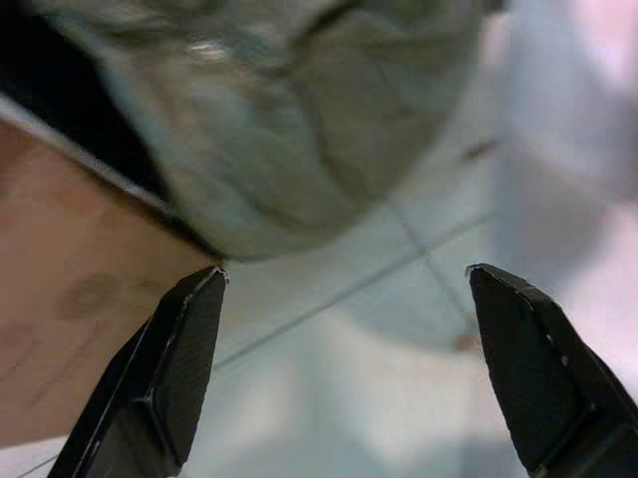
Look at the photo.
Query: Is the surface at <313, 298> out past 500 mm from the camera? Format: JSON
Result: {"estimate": true}
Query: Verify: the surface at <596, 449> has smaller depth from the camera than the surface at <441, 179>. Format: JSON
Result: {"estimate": true}
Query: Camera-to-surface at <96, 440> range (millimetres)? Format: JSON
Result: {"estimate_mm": 60}
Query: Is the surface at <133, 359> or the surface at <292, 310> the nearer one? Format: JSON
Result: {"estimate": "surface at <133, 359>"}
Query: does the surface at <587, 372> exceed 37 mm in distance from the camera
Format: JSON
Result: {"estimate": true}
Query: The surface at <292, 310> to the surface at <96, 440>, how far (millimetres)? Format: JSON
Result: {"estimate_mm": 719}
